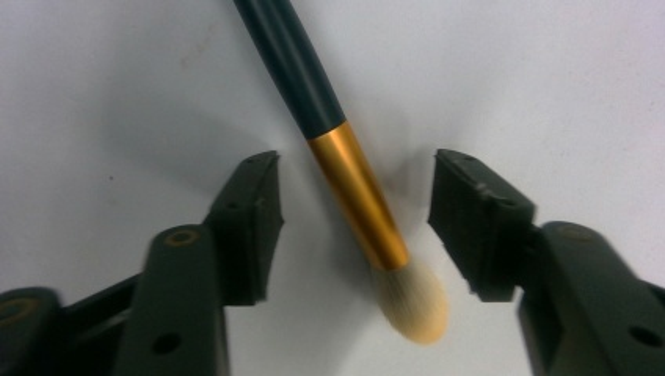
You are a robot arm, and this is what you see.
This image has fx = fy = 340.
**Question:** Give me the depth of the point at <496, 246>. Roughly is fine.
**Answer:** 7 cm

**Question:** depth of the point at <129, 184>
Roughly is fine.
**Answer:** 10 cm

**Question:** Report the point-to-point distance between the makeup brush at <345, 168> and the point at <458, 176>. Roughly is fine.
**Answer:** 3 cm

**Question:** which of the point at <626, 43> and the point at <468, 209> does the camera see from farther away
**Answer:** the point at <626, 43>

**Question:** distance camera the makeup brush at <345, 168>
Roughly is fine.
**Answer:** 10 cm

